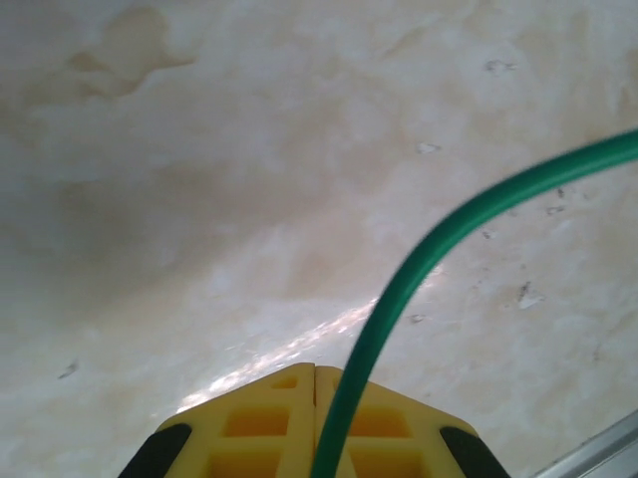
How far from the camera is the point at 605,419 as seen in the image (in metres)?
0.227

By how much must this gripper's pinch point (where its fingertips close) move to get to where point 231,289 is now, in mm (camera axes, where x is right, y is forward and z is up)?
(-35, 75, 14)

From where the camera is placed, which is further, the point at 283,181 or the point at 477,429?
the point at 477,429

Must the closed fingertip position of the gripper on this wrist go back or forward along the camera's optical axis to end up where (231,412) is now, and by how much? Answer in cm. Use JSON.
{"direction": "back", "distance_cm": 2.3}

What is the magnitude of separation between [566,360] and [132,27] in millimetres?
264

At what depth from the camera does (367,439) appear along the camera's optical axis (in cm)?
6.1

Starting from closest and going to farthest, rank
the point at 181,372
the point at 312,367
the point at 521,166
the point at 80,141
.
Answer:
1. the point at 312,367
2. the point at 80,141
3. the point at 181,372
4. the point at 521,166

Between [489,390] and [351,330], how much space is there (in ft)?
0.287

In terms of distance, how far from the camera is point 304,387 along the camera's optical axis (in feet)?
0.256

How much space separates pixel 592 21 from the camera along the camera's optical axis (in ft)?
0.620

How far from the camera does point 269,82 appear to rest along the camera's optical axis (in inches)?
6.32

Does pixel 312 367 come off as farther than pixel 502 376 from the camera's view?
No

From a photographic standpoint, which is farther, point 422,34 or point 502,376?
point 502,376

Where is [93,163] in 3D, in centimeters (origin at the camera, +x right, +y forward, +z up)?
(-8.5, 15.0, 3.0)

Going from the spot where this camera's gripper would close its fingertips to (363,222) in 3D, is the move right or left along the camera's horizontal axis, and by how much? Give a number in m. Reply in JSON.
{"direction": "right", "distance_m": 0.022}

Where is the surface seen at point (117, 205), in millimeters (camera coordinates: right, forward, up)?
(-77, 154, 15)

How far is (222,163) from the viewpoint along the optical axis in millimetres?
161

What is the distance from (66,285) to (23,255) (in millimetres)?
19

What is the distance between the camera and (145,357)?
0.165 metres

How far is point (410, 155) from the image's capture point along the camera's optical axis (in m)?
0.178

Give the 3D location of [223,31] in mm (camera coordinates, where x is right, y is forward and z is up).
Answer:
(-35, 154, 84)

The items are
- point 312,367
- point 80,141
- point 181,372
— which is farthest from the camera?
point 181,372

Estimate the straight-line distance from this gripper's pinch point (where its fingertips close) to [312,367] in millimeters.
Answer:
8

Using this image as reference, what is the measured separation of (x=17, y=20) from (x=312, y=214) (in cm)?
12.9

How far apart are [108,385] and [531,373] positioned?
210mm

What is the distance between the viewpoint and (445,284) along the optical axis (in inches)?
7.52

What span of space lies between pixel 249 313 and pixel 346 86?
107 millimetres
